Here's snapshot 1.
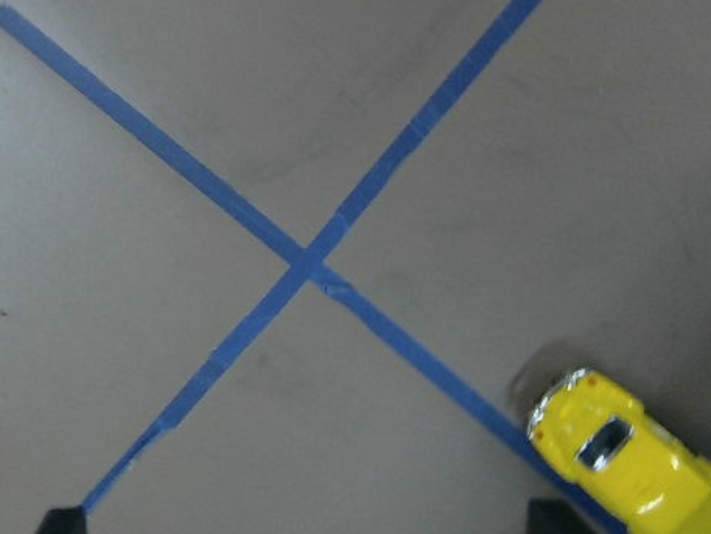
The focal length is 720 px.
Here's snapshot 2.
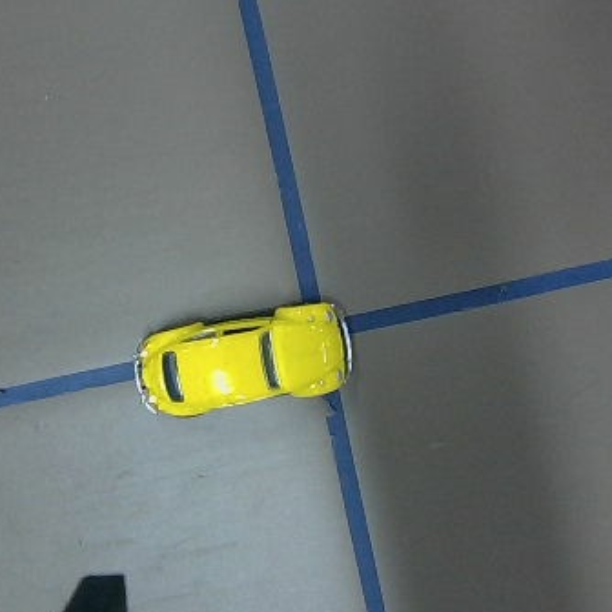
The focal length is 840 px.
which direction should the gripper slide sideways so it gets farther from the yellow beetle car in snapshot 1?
left
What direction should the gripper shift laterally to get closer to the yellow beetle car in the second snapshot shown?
left
